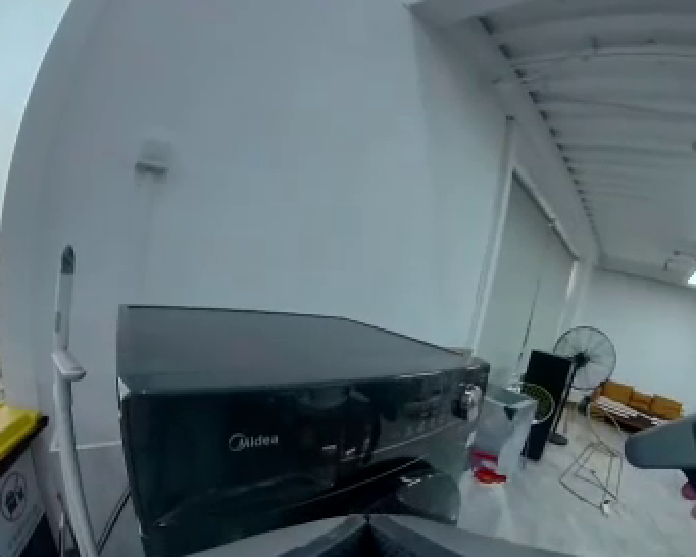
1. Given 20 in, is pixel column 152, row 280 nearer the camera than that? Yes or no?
no
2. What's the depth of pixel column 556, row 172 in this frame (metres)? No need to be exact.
That's 2.67 m.
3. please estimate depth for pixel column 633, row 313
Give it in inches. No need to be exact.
I'd say 161 in.
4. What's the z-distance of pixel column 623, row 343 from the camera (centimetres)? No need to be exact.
410 cm.
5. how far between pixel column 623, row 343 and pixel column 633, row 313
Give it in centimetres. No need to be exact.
56 cm or so.
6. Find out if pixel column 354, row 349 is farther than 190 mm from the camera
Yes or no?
yes
